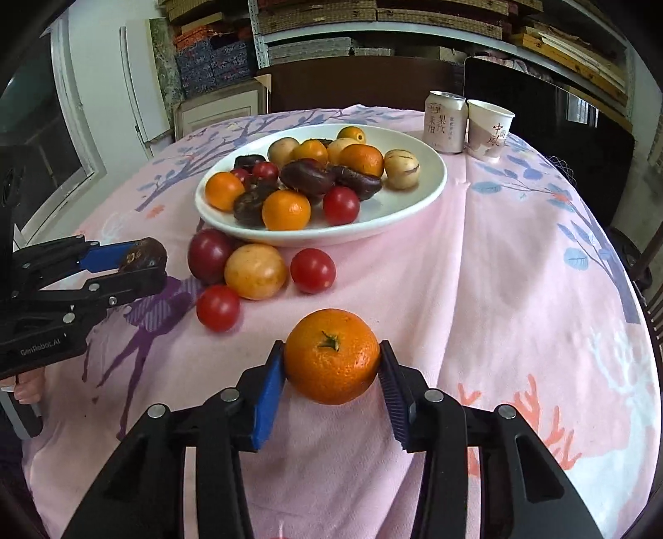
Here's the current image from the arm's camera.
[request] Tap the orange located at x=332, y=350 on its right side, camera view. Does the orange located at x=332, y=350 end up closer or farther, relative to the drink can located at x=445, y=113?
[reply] farther
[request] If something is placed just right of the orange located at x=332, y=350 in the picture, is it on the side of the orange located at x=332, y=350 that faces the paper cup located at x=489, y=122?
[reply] yes
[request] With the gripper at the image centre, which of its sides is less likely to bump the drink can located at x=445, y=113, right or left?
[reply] left
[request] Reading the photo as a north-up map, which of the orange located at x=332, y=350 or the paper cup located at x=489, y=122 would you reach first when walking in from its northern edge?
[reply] the paper cup
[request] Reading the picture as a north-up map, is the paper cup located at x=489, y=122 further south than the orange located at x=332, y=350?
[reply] no
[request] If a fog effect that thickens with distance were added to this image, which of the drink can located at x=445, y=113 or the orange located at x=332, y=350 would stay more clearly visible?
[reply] the orange
